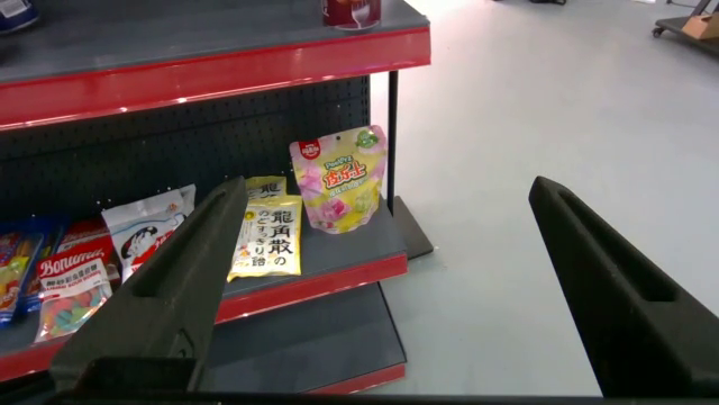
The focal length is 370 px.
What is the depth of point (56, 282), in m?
0.642
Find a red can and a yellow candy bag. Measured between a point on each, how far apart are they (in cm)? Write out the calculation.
Red can: at (348, 18), depth: about 38.7 cm
Yellow candy bag: at (338, 161), depth: about 65.8 cm
Gap across the image: about 12.1 cm
Depth gap = 65.8 - 38.7 = 27.1 cm
Straight-line distance = sqrt(gap across the image^2 + depth gap^2) = sqrt(12.1^2 + 27.1^2) = 29.7 cm
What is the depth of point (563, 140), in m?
1.952
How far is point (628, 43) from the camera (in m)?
2.720
